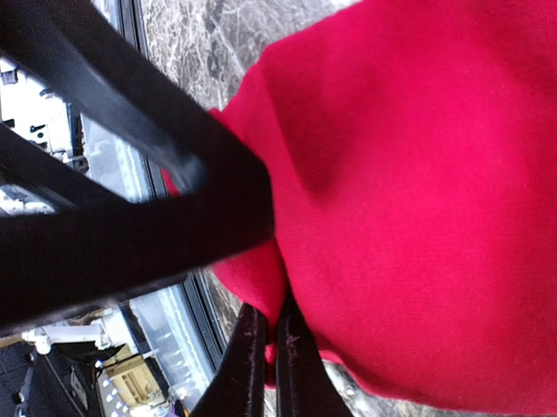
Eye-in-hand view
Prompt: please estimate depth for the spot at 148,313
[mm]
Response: Somewhere near 361 mm.

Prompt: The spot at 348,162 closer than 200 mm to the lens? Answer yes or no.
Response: yes

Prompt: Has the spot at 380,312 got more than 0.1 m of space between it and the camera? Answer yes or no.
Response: no

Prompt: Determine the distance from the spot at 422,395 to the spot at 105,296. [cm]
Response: Looks like 8.0 cm.

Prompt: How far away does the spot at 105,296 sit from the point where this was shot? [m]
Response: Around 0.028 m.

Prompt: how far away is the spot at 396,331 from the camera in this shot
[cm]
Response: Estimated at 6.4 cm.

